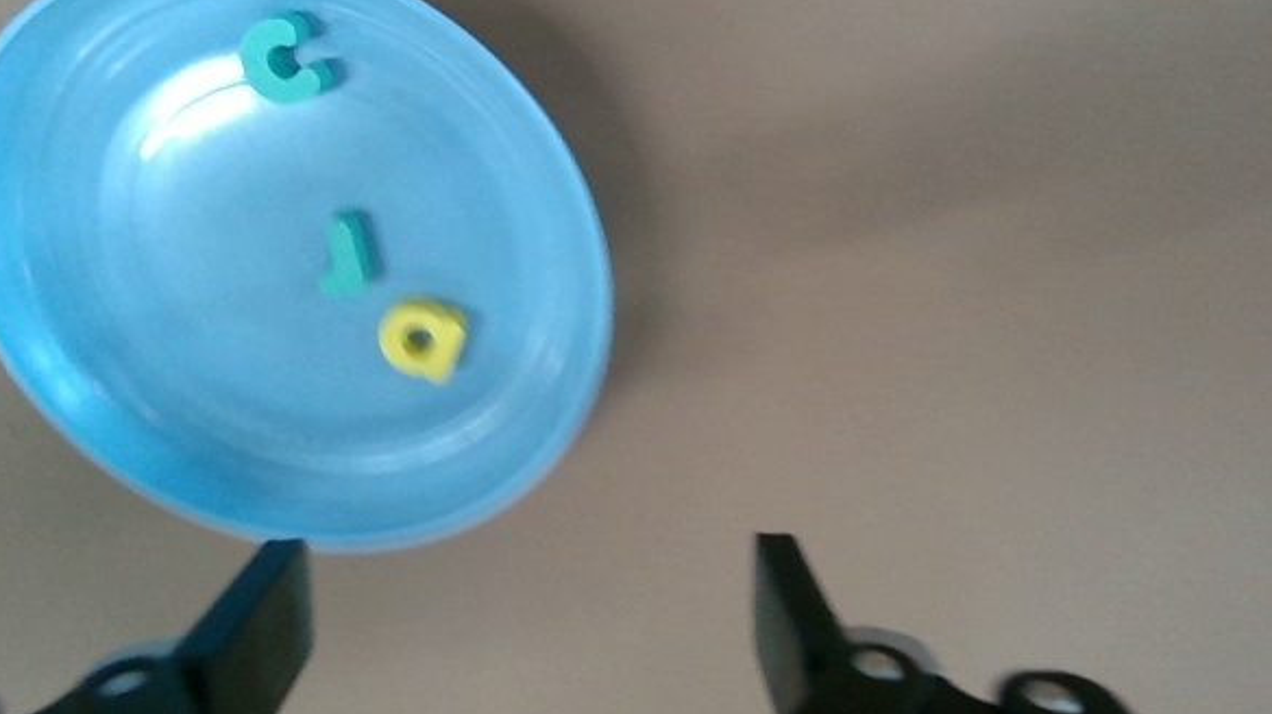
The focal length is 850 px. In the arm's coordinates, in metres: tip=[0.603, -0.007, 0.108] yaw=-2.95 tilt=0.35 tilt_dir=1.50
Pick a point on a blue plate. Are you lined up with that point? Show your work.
Blue plate: at (142, 207)
Spot straight below the gripper: (582, 321)
Offset right in the picture ≈ -0.141 m
Offset up in the picture ≈ 0.027 m
Picture right, in the arm's axes = (cos(yaw), sin(yaw)) = (cos(-2.95), sin(-2.95)) = (-0.982, -0.190)
Picture up, in the arm's axes = (-sin(yaw), cos(yaw)) = (0.190, -0.982)
Move = offset right × picture right + offset up × picture up = -0.141 × (-0.982, -0.190) + 0.027 × (0.190, -0.982) = (0.144, 0.000) m
Goal = tip + move = (0.603, -0.007) + (0.144, 0.000) = (0.747, -0.007) m
Distance to move = √(0.144² + 0.000²) = 0.144 m
Lined up (within 0.02 m)? 0.144 ≥ 0.02, so no
